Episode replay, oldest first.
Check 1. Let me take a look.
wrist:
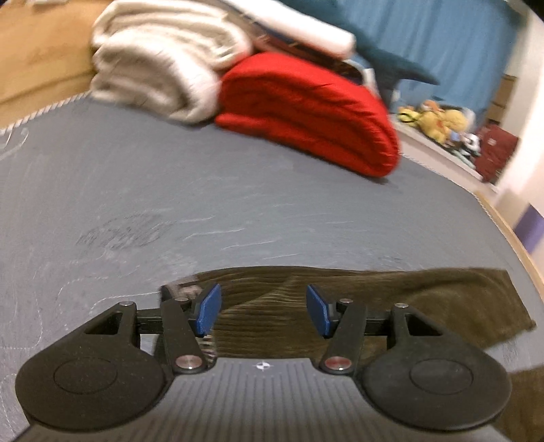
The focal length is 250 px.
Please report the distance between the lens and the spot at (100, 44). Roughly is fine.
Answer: Roughly 58 cm.
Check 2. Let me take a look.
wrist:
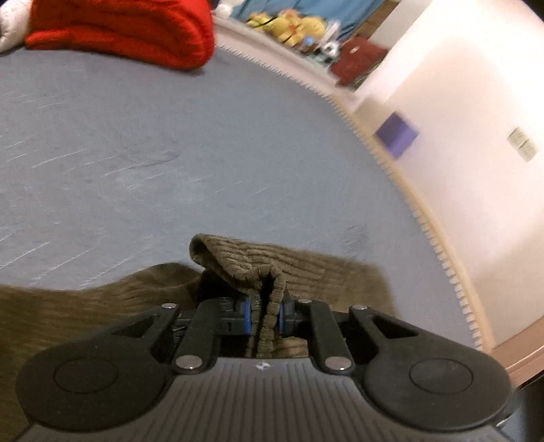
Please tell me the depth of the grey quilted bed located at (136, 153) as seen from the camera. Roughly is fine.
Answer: Roughly 32 cm.
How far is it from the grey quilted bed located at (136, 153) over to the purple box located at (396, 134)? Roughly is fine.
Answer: Roughly 127 cm.
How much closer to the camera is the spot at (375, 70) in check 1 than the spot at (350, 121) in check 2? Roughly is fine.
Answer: 48 cm.
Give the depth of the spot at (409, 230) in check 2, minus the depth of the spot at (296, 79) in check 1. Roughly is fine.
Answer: 13 cm.
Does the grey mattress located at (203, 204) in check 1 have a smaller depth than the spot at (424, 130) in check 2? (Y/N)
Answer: Y.
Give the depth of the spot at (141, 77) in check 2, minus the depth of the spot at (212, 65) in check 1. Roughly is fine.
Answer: -18 cm.
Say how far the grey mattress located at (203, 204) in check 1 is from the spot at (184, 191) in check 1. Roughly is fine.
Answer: Roughly 5 cm.
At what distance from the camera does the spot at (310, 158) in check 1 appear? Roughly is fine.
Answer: Roughly 75 cm.
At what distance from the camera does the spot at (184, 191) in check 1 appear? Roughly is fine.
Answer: Roughly 45 cm.
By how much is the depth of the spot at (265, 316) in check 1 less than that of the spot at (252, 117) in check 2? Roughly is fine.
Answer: 32 cm.
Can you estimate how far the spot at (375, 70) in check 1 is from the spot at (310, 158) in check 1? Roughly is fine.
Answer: Roughly 44 cm.
